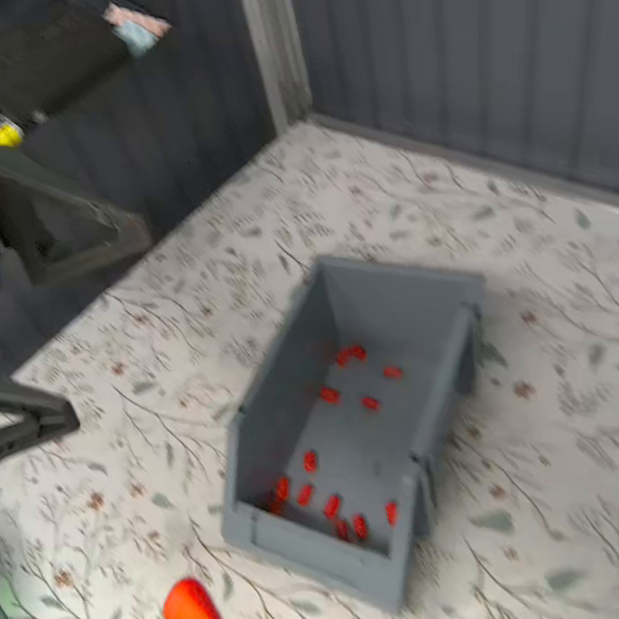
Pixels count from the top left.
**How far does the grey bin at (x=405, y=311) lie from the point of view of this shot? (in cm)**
around 56.7 cm

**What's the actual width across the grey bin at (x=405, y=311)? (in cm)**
around 15.6 cm

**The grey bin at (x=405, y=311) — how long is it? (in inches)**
around 10.2 in

